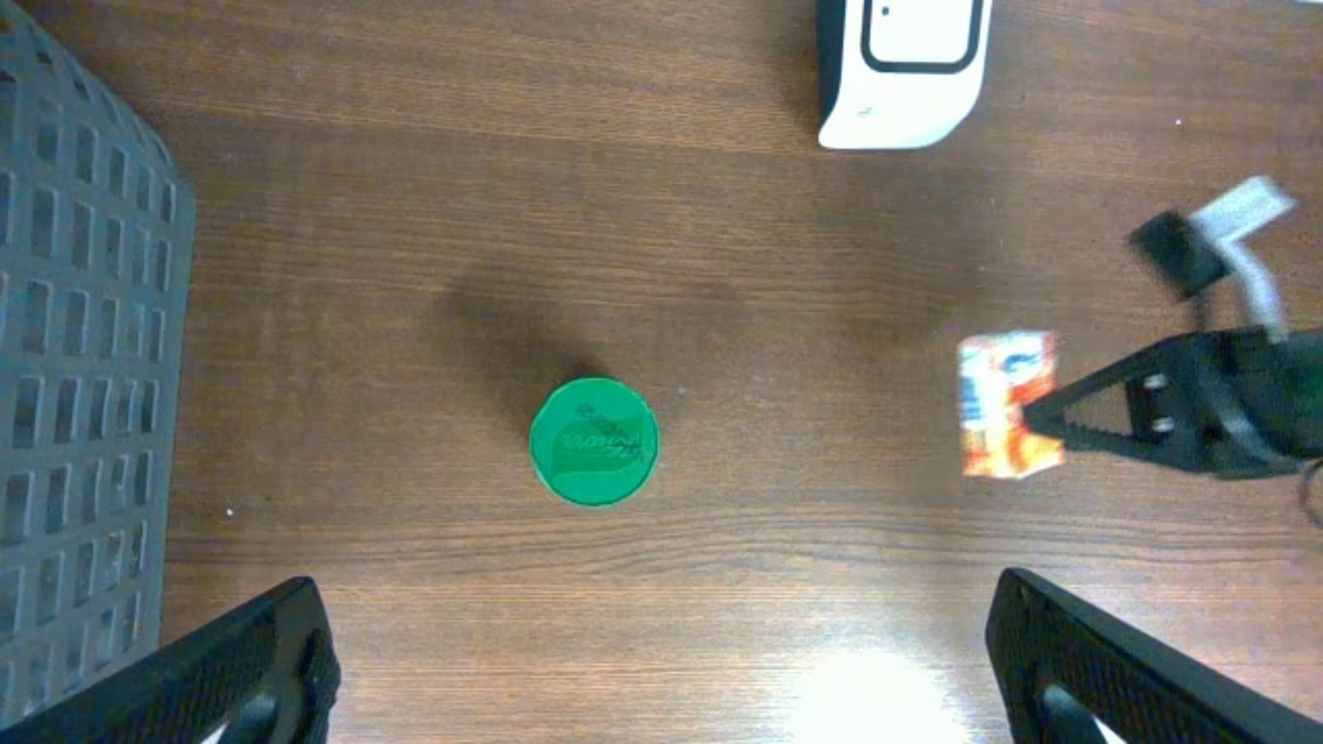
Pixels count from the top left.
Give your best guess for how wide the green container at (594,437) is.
64 millimetres.

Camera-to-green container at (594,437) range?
340 millimetres.

